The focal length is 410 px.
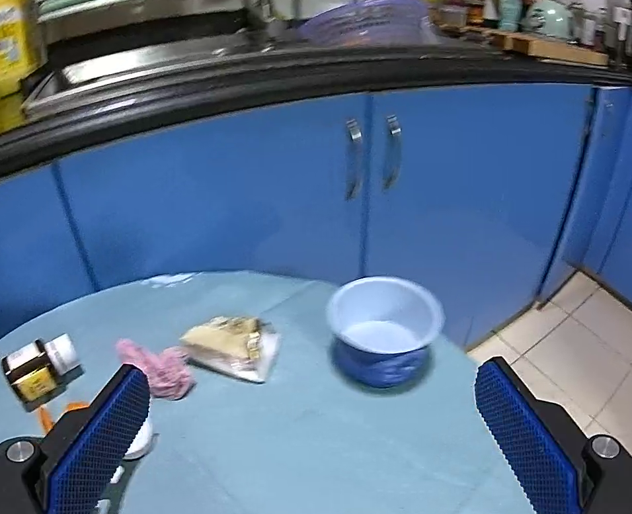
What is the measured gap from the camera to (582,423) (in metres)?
0.852

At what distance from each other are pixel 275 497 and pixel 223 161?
1.096 ft

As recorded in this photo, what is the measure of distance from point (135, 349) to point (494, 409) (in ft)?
0.947

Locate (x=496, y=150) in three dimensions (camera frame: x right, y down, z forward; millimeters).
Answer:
(332, -193, 676)

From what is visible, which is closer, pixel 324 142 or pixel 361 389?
pixel 361 389

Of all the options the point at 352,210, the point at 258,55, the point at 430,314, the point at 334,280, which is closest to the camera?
the point at 430,314

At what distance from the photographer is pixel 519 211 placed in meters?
0.837

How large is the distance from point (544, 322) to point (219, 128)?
1.194 m

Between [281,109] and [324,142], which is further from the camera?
[324,142]

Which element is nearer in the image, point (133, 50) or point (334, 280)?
point (334, 280)

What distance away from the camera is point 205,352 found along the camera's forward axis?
0.307 meters

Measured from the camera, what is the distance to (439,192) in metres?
0.648

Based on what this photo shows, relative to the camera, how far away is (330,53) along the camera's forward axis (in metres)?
0.481

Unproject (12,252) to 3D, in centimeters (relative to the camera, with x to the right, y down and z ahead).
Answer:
(-31.7, -0.3, 34.0)

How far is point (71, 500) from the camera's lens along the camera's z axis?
0.200 ft

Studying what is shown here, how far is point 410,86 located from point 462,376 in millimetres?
380

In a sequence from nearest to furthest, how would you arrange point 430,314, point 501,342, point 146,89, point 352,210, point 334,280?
point 430,314
point 146,89
point 352,210
point 334,280
point 501,342

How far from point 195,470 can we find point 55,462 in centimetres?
21.4

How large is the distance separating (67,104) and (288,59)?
26.0 centimetres

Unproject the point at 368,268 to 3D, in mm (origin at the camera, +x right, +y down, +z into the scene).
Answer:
(84, 18, 649)

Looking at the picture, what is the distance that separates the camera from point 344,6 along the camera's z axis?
572 mm

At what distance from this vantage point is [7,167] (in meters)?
0.302

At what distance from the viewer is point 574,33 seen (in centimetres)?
107.1
